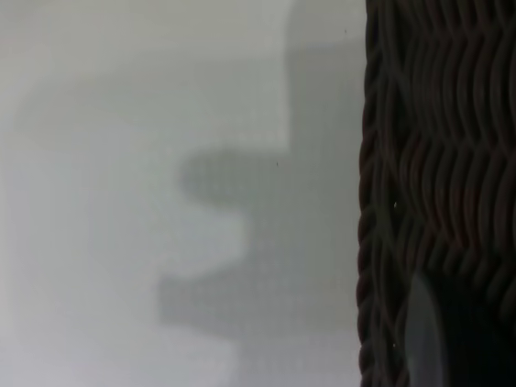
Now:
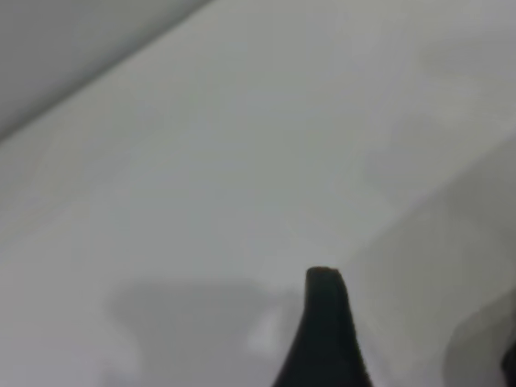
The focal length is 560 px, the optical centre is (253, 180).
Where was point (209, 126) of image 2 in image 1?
[237, 12]
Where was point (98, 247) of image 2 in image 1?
[78, 136]
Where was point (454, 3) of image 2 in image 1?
out of view
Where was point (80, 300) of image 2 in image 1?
[47, 194]
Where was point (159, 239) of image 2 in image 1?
[149, 142]
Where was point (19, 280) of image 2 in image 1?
out of view
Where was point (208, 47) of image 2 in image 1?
out of view
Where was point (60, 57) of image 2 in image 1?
out of view
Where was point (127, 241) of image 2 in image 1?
[113, 137]
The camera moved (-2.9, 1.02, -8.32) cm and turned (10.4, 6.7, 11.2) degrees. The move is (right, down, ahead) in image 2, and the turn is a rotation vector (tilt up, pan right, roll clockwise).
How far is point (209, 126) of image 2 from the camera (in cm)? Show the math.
Match in image 1: (237, 12)
Lens distortion: small
Corrected for the turn = (237, 12) rotated by (-10.4, -6.7, -11.2) degrees = (151, 129)
Shift in x = 151 - 209 = -58 px
Pixels from centre = 151 - 253 = -102 px
Depth = (focal length · move right - pixels from centre · move ahead) / shift = (560 · (-2.9) - (-102) · (-8.32)) / (-58) = (-1624 - 848.64) / (-58) = -2472.64 / (-58) = 42.6 cm
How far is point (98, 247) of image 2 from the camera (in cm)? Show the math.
Match in image 1: (78, 136)
Lens distortion: small
Corrected for the turn = (78, 136) rotated by (-10.4, -6.7, -11.2) degrees = (6, 281)
Shift in x = 6 - 98 = -92 px
Pixels from centre = 6 - 253 = -247 px
Depth = (focal length · move right - pixels from centre · move ahead) / shift = (560 · (-2.9) - (-247) · (-8.32)) / (-92) = (-1624 - 2055.04) / (-92) = -3679.04 / (-92) = 40.0 cm
